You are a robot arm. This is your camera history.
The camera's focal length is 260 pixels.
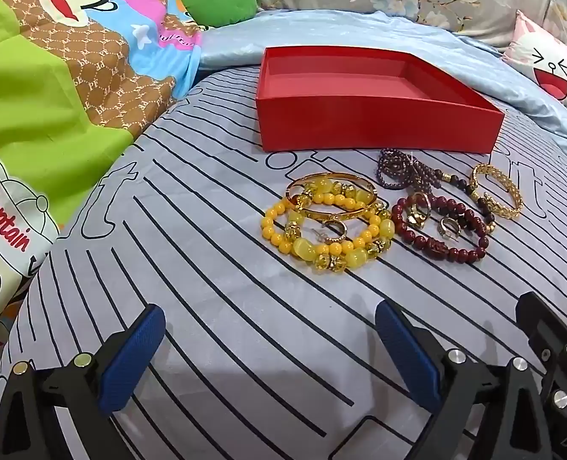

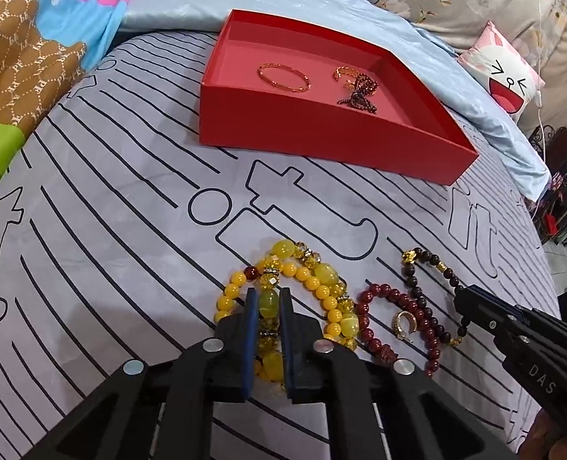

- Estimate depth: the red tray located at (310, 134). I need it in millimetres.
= 167
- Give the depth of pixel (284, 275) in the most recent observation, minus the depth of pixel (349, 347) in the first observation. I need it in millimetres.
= 25
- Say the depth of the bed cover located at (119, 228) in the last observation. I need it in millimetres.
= 123
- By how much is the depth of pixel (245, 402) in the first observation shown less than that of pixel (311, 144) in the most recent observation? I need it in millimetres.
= 78
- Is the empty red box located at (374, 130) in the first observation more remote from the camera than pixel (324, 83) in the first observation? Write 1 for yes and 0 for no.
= 0
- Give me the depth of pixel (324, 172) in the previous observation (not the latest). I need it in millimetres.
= 194
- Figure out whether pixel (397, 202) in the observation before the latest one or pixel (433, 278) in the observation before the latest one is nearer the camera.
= pixel (433, 278) in the observation before the latest one
